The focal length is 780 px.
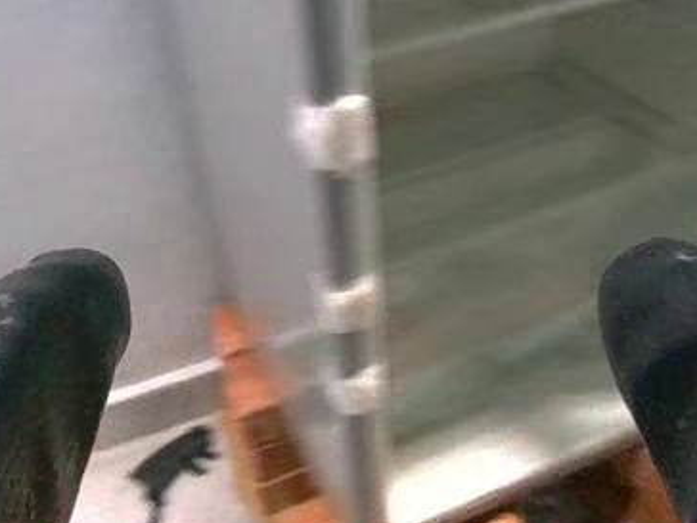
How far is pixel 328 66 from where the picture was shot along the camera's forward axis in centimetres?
39.9

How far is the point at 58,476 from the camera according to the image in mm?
77

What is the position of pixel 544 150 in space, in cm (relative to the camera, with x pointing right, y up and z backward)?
(19.7, 11.3, -78.9)

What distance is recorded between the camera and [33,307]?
75mm

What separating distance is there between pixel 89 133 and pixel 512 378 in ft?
1.728

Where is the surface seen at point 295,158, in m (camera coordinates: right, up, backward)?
(-0.032, 0.061, -0.458)

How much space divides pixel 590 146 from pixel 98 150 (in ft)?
1.742

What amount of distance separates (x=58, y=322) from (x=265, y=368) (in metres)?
0.833

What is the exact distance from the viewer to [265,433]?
900 mm

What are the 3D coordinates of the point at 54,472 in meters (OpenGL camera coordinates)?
(-0.029, -0.021, -0.076)

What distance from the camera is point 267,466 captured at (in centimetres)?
91.9

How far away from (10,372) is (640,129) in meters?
0.818

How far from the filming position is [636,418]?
94 mm

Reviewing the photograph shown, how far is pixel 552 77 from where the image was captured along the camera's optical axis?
89.8 centimetres

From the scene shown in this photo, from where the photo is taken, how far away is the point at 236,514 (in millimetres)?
1012

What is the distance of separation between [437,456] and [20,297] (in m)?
0.726

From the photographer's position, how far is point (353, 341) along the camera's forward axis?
0.528 meters
